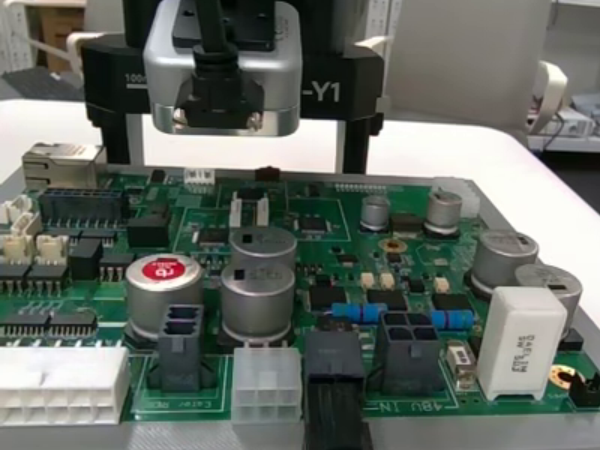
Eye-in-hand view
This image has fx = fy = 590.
**I'm curious how wide the black socket is.**
1.2 cm

**What width must the gripper clear to close on the white relay block?**
1.6 cm

**What's the depth to the board?**
17.8 cm

